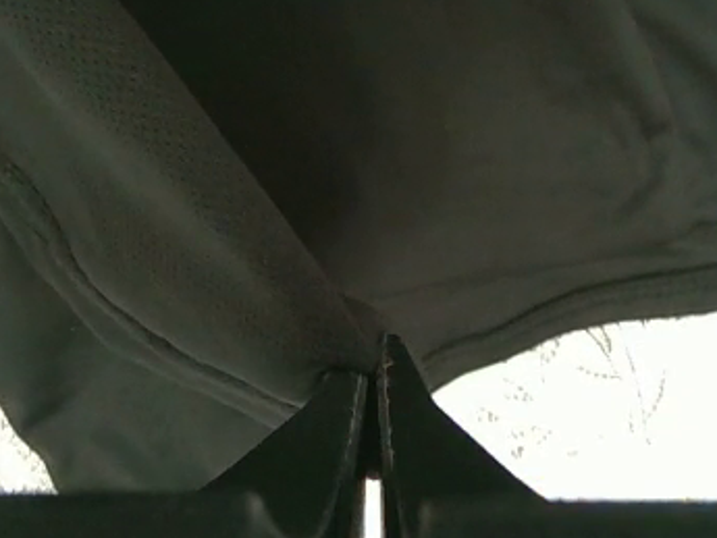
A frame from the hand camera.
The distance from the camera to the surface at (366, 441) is 93mm.
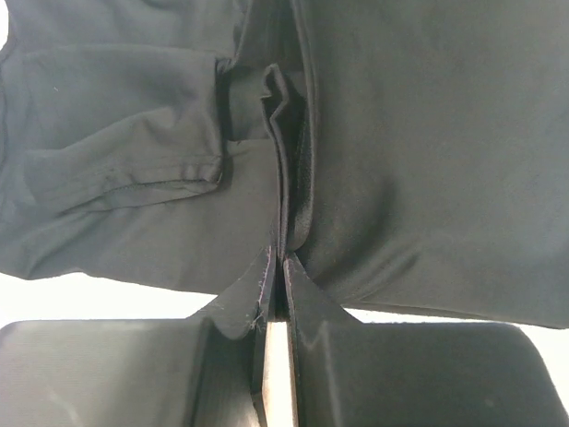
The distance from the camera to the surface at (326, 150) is 201mm.
